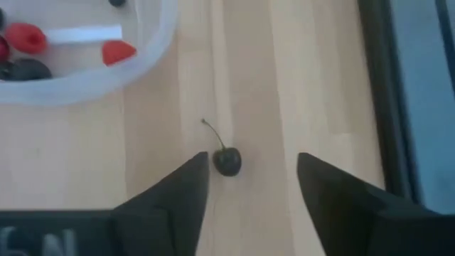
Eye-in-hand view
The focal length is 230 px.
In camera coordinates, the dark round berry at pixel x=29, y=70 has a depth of 7 in.
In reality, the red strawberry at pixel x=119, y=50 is 1 in wide.
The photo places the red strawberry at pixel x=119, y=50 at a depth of 7 in.
